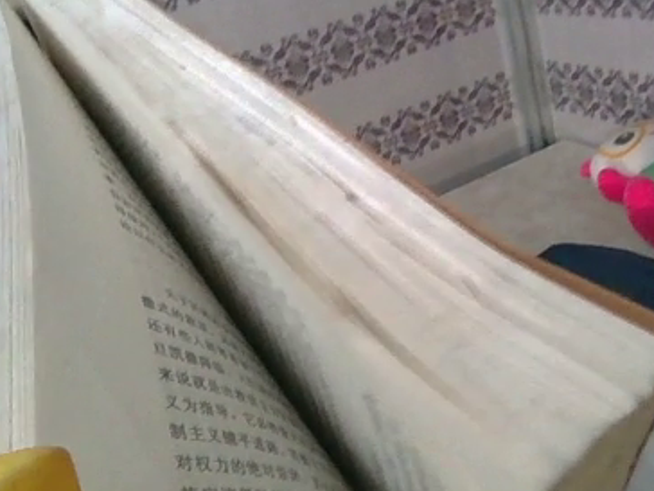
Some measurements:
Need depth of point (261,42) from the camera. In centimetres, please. 82.1 cm
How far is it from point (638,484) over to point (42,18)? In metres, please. 0.350 m
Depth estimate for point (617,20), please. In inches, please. 29.9 in
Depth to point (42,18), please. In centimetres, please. 19.0 cm
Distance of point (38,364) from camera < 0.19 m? yep
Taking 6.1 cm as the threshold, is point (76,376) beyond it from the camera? yep
